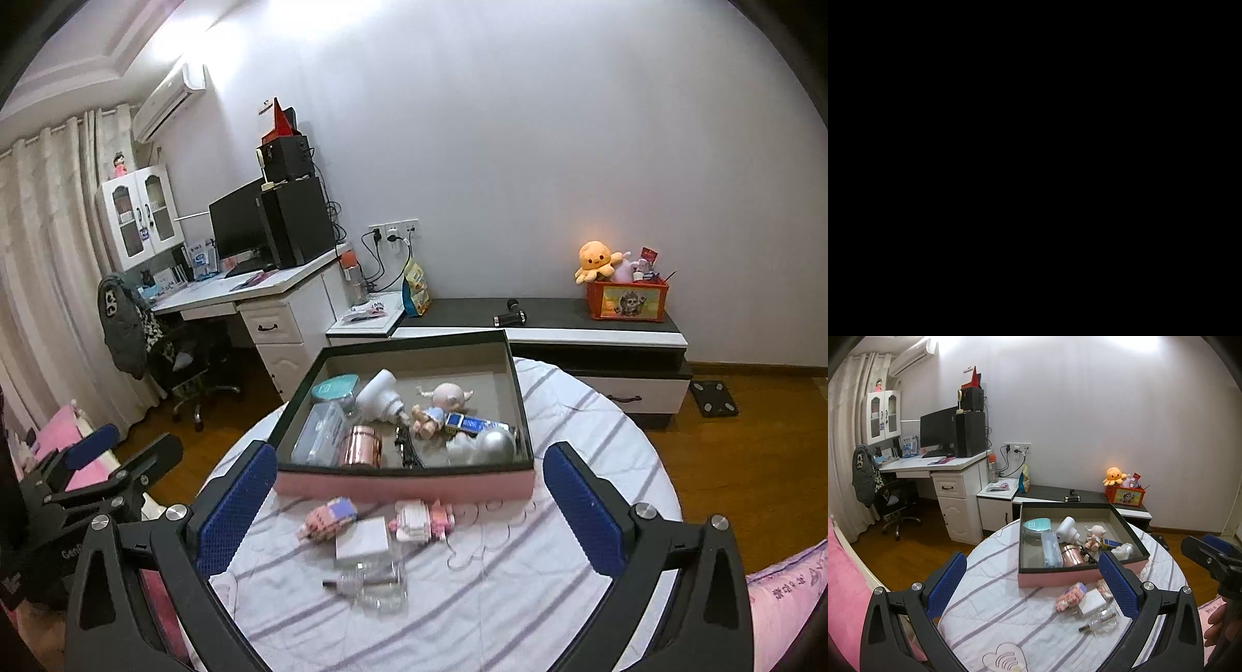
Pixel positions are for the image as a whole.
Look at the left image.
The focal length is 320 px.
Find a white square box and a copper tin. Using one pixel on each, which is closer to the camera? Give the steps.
White square box: pixel (361, 537), depth ≈ 25.0 cm
Copper tin: pixel (361, 447), depth ≈ 31.5 cm
Depths: 25.0 < 31.5
Answer: white square box
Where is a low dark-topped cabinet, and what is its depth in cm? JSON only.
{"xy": [543, 326], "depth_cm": 111.8}
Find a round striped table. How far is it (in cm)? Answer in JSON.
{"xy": [517, 594], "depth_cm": 19.0}
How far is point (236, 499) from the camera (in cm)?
7.5
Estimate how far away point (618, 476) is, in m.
0.25
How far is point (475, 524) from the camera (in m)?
0.26
